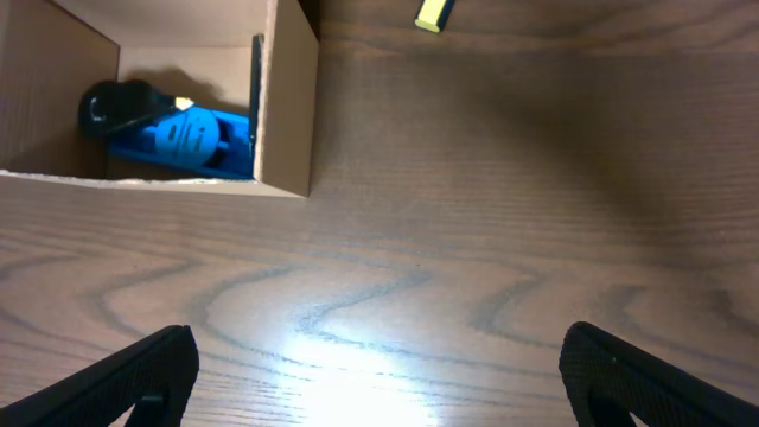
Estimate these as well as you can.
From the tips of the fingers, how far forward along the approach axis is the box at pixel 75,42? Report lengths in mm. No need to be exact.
258 millimetres
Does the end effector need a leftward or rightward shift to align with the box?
left
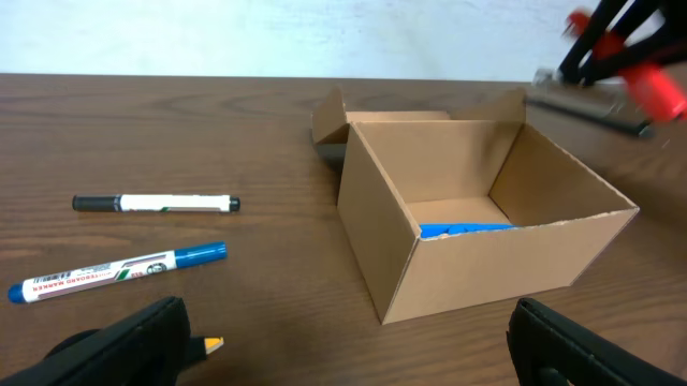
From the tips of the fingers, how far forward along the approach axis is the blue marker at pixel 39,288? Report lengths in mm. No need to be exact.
111 millimetres
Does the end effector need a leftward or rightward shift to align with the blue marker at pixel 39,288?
left
